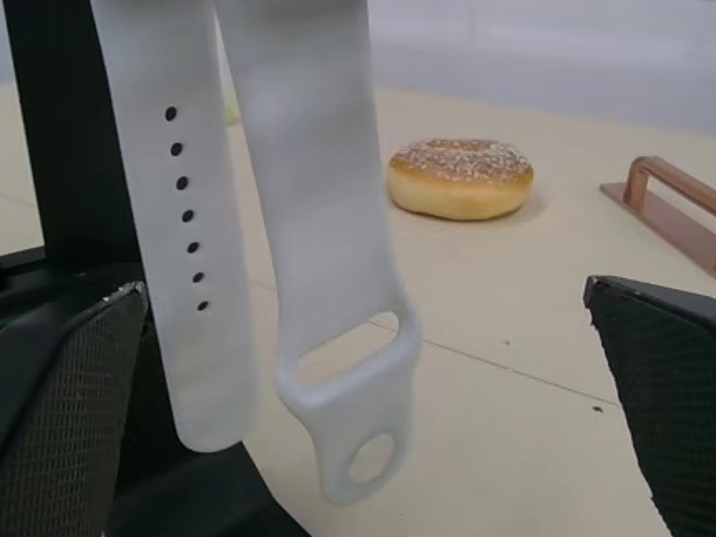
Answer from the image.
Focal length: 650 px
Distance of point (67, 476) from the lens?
About 6.9cm.
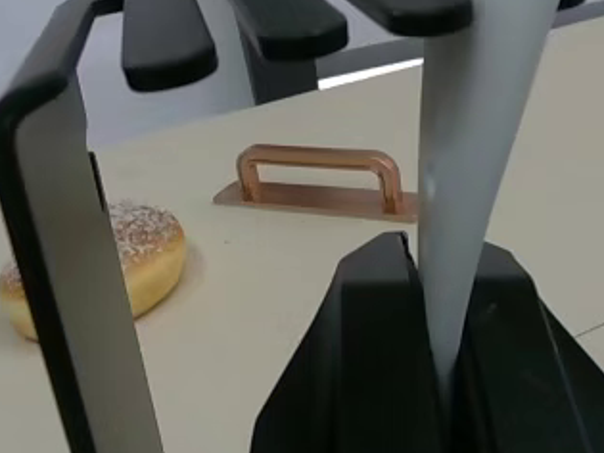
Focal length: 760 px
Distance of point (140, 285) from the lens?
About 35.3cm.
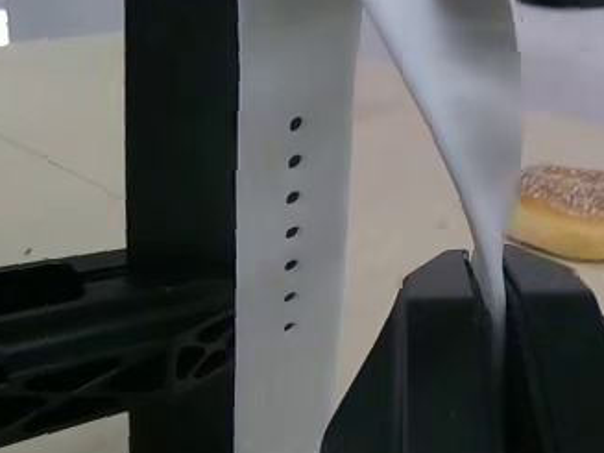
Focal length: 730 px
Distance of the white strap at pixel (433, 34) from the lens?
About 7.5cm.
